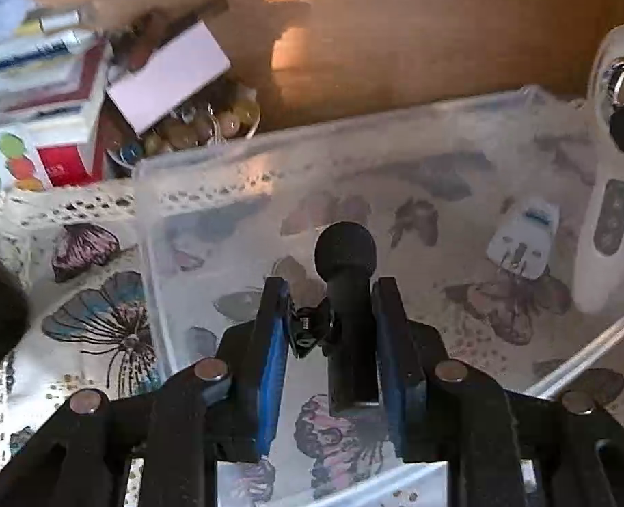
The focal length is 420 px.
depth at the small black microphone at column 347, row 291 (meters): 0.121
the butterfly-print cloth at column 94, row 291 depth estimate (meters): 0.205
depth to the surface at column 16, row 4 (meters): 0.180
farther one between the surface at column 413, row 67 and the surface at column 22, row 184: surface at column 413, row 67
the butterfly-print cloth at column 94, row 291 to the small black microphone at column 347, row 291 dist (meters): 0.153
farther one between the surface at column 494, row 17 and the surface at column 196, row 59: surface at column 494, row 17
